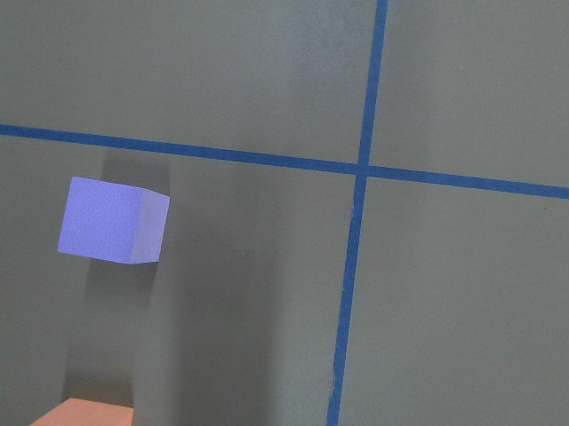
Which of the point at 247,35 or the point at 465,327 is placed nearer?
the point at 465,327

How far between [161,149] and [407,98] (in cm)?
23.3

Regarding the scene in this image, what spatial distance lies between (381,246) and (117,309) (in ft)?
0.813

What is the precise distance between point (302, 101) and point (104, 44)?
0.199 metres

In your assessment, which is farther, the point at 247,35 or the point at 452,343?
the point at 247,35

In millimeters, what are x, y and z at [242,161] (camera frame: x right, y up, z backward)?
(-39, 47, -379)

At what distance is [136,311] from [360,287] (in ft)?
0.673

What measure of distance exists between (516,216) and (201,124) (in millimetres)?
298

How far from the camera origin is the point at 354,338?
1.197 feet

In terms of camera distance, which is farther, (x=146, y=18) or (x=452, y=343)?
(x=146, y=18)

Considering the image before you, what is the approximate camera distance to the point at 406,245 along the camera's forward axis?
36.8 centimetres

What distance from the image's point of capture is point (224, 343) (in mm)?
370

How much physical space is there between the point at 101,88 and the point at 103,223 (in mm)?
149

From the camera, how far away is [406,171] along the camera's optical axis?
0.372 metres

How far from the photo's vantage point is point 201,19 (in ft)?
1.280

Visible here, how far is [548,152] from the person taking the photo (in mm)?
366

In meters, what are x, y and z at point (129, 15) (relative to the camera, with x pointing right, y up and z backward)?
(-0.150, 0.189, -0.394)

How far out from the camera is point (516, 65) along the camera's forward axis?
0.373 m

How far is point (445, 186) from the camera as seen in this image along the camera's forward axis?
0.369 metres

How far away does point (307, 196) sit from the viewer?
1.229 ft

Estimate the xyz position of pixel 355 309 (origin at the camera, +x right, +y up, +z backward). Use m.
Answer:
(0.063, -0.088, -0.367)
